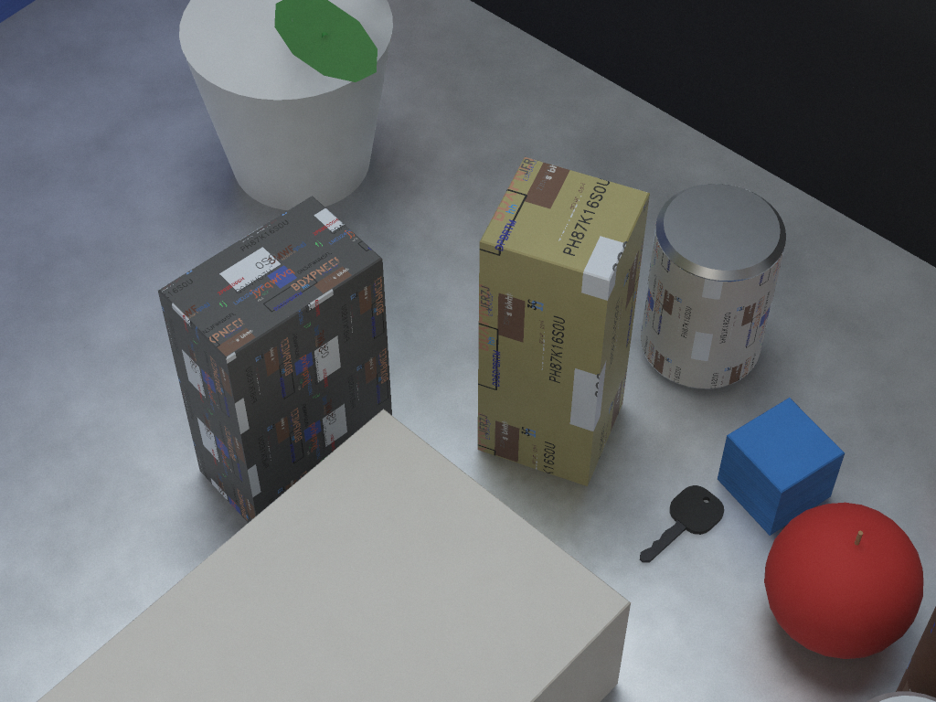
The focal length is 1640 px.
Q1. Could you check if the block seen at <780, 465> is closer to the camera than 1100 millimetres? (yes/no)
A1. Yes

Q2. Ranking the surface at <388, 76> and the can seen at <711, 284> by distance from the camera, which comes out farther?
A2. The surface at <388, 76>

Q3. Tell me if the surface at <235, 657> is beyond 1000 millimetres from the camera. (yes/no)
A3. No

Q4. Would you say the surface at <806, 358> or the box seen at <279, 352> is farther from the camera?
A4. The surface at <806, 358>

Q5. Report the depth value at the surface at <403, 293>. Report lengths in mm.
A5. 1042 millimetres

Q6. I need the actual distance from the block seen at <780, 465> to the box seen at <279, 352>, not the on-screen one. Report lengths in mm.
A6. 286 millimetres

Q7. Has the surface at <143, 659> got more than 400 millimetres of space between it and the camera? (yes/no)
A7. Yes

Q8. depth from camera for the surface at <461, 485>
Report lengths in mm.
A8. 846 millimetres

